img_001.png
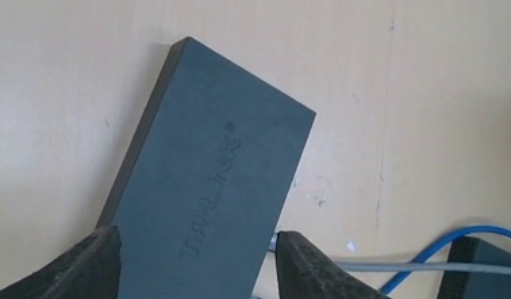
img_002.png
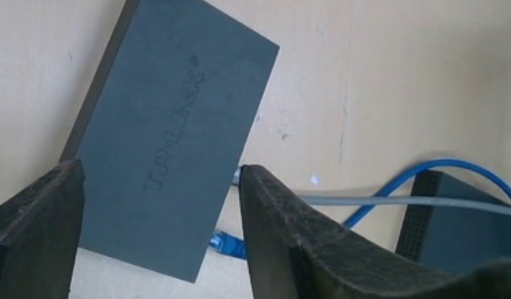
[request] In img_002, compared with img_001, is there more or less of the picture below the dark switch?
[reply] More.
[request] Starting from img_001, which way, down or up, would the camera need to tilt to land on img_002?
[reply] Down.
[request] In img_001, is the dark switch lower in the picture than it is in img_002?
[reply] Yes.
